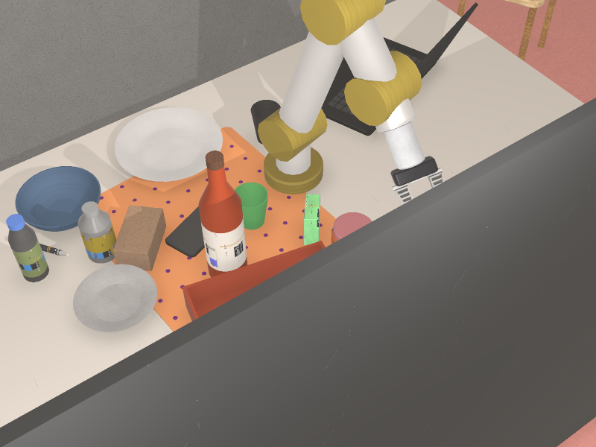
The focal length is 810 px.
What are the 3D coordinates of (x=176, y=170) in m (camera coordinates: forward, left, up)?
(1.742, 0.259, 0.114)

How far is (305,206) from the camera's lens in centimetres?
157.1

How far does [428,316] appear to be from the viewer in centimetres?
117.5

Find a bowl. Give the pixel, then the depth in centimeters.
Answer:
(56, 197), 169.3 centimeters

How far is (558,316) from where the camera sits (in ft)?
5.074

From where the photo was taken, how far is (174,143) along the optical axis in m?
1.799

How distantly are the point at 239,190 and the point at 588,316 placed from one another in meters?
0.759

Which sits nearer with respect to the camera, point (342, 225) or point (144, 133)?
point (342, 225)

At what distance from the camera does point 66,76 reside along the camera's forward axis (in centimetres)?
182.1

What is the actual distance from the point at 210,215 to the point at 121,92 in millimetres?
670

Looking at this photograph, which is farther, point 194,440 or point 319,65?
point 319,65

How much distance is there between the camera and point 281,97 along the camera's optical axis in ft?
6.252

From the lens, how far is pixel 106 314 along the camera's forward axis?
1.500 metres

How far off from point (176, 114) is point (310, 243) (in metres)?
0.480

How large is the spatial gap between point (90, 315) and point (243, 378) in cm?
61.5

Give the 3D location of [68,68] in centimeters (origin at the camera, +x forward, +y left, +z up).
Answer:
(181.1, 51.0, 34.6)

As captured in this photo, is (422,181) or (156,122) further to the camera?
(156,122)

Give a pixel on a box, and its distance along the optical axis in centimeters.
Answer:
[140,237], 155.5 centimeters

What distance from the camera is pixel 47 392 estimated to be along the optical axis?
1402 millimetres
